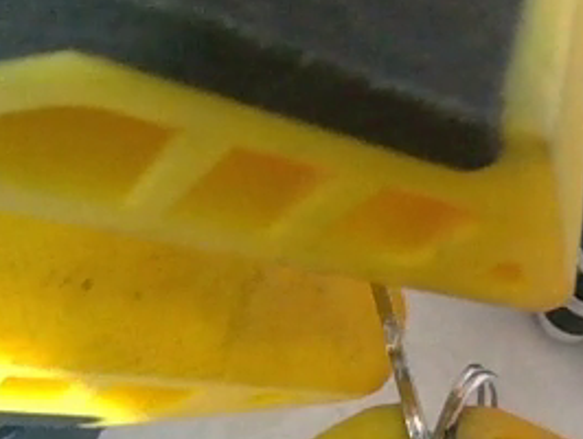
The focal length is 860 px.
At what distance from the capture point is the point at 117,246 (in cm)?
9.7

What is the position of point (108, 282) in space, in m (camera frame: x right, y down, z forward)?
(-0.019, 0.006, 0.095)

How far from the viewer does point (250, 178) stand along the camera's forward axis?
5.1 centimetres

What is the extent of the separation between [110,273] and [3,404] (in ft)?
0.06

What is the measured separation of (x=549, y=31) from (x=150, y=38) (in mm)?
28

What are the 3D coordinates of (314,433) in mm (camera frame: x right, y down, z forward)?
(9, 70, 295)

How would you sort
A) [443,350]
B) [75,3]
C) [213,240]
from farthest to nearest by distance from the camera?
[443,350] → [213,240] → [75,3]

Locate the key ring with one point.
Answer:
[417, 424]

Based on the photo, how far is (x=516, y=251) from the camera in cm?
6.2

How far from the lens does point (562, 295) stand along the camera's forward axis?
0.07 meters

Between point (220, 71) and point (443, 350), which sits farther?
point (443, 350)

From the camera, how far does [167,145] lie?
0.05 meters

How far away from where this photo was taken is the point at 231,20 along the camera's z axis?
0.04 metres

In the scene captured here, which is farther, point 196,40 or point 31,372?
point 31,372

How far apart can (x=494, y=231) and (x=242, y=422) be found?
0.25 m

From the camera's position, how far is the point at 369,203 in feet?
0.17

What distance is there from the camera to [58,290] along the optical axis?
9.2cm

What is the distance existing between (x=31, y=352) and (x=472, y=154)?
2.21 inches
